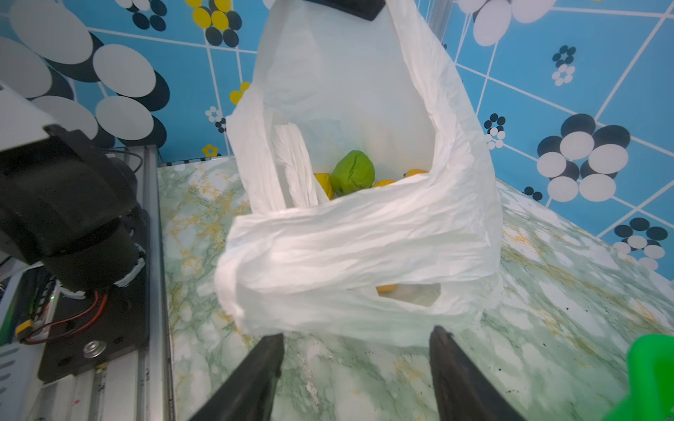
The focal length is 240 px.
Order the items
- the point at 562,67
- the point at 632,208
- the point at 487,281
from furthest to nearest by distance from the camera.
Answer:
the point at 562,67 > the point at 632,208 > the point at 487,281

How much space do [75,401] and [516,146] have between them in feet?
2.649

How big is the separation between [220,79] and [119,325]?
0.436m

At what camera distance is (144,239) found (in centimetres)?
30.5

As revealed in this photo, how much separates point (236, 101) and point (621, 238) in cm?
85.2

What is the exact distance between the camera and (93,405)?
0.637 feet

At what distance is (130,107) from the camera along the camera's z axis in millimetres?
432

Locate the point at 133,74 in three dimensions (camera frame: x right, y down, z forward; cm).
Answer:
(-39.1, -21.3, 41.2)

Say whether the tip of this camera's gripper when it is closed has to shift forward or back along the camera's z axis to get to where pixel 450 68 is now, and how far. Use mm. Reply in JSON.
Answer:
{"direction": "forward", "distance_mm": 66}

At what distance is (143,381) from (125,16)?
491 mm

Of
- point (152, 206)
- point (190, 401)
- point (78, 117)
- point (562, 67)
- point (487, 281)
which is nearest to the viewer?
point (487, 281)

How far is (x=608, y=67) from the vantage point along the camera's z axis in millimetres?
445

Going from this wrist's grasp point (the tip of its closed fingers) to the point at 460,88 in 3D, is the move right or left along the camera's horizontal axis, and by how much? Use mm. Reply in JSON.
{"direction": "right", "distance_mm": 71}

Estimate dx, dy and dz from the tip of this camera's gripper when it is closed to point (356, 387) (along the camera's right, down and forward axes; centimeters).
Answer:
(0.1, 11.9, 13.6)

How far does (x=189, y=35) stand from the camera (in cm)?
42.4

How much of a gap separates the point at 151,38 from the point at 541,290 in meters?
0.739

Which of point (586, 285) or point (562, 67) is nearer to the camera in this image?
point (586, 285)

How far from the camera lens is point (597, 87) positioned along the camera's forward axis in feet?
1.516

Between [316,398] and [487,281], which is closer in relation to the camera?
[487,281]

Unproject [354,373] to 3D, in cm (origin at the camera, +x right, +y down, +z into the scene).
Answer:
(-0.2, 16.1, 23.8)

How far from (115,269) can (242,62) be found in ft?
1.377

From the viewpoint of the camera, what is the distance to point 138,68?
412mm

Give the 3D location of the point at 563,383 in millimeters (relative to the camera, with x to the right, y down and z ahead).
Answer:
(229, 187, 260)

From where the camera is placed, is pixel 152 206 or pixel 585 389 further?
pixel 152 206

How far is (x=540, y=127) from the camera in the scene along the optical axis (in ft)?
1.808

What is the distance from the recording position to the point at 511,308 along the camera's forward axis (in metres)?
0.322

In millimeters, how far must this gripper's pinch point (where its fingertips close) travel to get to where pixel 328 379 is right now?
178
